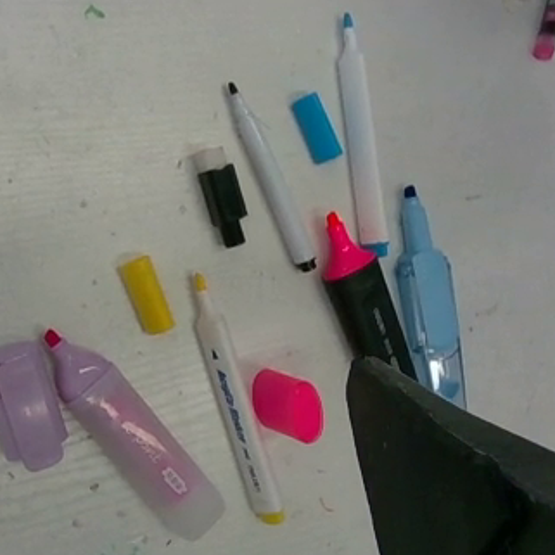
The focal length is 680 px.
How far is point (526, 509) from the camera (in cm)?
7.6
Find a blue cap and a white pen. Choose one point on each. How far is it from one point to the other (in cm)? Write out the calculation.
Blue cap: at (312, 118), depth ≈ 29.8 cm
White pen: at (296, 239), depth ≈ 29.3 cm
Gap in the image plane ≈ 5.4 cm
Depth gap = 29.8 − 29.3 = 0.5 cm
Straight-line distance = √(gap in the image plane² + depth gap²) = √(5.4² + 0.5²) = 5.4 cm
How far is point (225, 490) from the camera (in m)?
0.29
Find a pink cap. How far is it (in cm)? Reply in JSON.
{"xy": [284, 401], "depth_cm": 27.1}
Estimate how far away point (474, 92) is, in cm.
34.0
